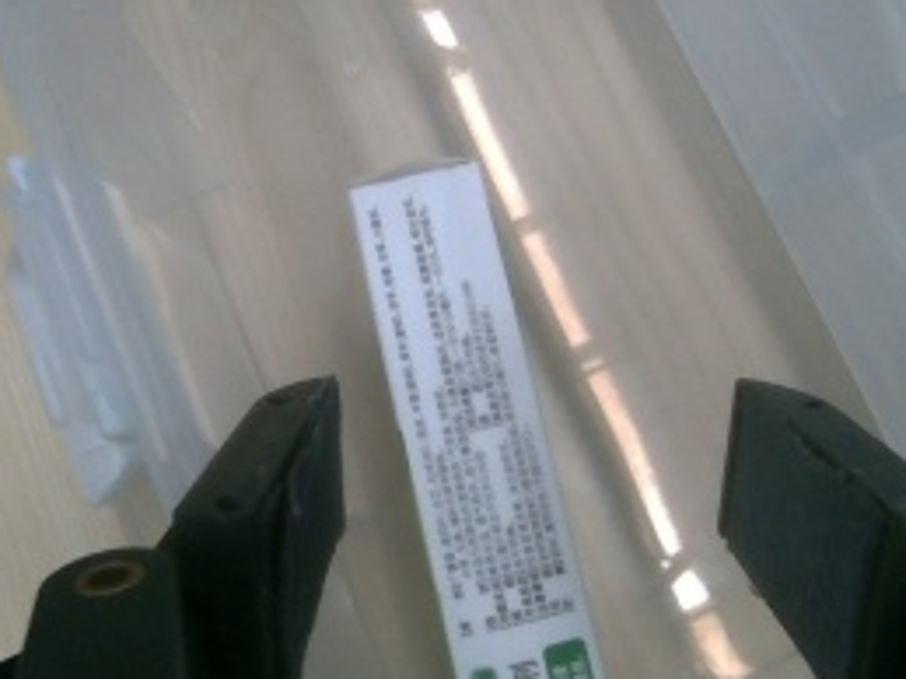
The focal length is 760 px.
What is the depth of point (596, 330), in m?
0.248
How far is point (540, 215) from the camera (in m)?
0.253
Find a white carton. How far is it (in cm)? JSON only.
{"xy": [477, 470], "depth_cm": 14.5}
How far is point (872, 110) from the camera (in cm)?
25.8
